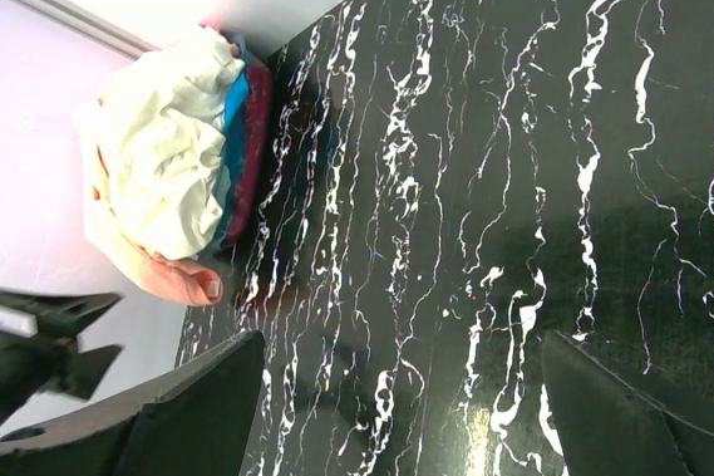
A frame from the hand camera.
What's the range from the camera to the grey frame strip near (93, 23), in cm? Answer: Depth: 78.9 centimeters.
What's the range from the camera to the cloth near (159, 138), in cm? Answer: Depth: 62.2 centimeters.
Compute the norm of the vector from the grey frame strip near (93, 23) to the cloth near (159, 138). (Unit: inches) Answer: The distance is about 13.7 inches.
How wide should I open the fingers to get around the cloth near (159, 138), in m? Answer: Probably around 0.162 meters.
